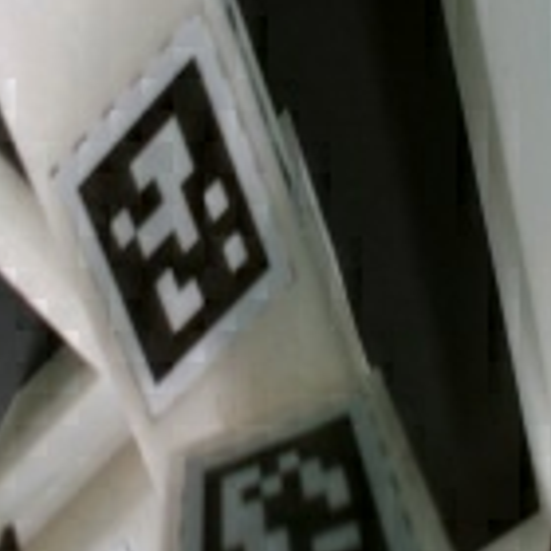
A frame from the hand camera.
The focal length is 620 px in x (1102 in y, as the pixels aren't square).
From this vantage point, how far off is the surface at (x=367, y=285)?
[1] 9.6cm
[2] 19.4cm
2
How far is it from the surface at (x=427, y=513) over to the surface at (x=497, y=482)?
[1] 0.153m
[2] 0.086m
1
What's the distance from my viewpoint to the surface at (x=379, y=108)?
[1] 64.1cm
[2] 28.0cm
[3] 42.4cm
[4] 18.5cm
4
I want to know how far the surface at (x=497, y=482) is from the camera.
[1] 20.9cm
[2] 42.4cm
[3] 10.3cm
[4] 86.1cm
1
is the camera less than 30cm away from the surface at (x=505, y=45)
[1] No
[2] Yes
2
